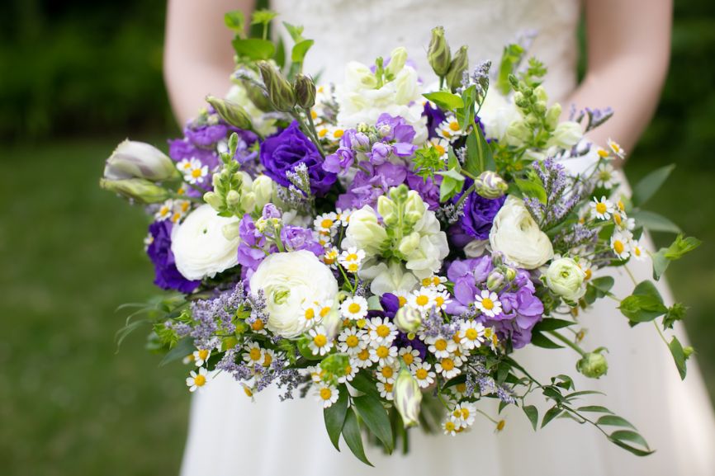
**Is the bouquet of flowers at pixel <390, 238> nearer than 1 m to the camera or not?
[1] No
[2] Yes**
[2]

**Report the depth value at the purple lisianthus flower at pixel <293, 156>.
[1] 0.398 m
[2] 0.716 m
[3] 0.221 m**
[2]

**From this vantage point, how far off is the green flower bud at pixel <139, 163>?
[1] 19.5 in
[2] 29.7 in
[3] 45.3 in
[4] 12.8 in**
[2]

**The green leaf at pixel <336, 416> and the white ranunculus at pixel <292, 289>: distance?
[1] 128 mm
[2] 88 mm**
[2]

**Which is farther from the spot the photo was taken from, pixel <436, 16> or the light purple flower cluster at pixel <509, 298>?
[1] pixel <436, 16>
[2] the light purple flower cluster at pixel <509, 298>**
[1]

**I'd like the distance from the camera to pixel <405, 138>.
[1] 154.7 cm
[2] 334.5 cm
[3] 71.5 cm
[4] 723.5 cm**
[3]

